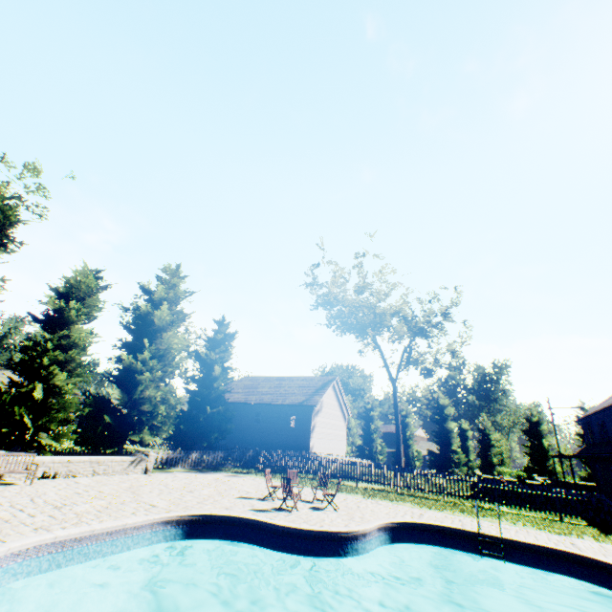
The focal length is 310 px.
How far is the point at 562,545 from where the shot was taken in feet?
33.7

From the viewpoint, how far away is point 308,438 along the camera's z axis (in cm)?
3362

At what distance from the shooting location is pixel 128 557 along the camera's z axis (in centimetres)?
824

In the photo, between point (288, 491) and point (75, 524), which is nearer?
point (75, 524)

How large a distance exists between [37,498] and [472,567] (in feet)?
48.2

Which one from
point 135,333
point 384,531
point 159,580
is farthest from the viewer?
point 135,333

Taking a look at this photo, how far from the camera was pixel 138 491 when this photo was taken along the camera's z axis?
475 inches

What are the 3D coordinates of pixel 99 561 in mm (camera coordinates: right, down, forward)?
(-5156, 6400, 7656)

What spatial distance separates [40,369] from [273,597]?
14.2 m

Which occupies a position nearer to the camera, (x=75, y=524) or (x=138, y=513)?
(x=75, y=524)

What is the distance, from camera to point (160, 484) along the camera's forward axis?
45.8ft

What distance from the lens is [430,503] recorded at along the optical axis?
15734mm

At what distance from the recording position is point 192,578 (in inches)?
364

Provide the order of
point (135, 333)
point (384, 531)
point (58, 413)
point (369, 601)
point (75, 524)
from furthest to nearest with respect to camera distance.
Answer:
point (135, 333) → point (58, 413) → point (384, 531) → point (369, 601) → point (75, 524)

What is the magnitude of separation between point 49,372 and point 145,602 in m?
11.7

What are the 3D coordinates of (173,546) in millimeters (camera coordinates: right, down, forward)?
(-3993, 7252, 9227)

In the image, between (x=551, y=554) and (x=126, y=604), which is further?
(x=551, y=554)

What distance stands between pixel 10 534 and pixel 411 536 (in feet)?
39.2

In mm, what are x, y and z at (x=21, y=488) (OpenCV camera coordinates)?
(-10147, 6497, 10914)

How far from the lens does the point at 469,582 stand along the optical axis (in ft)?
34.5

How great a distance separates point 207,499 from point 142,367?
10.5m

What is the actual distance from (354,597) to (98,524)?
7.52 metres

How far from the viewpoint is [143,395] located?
19.9m
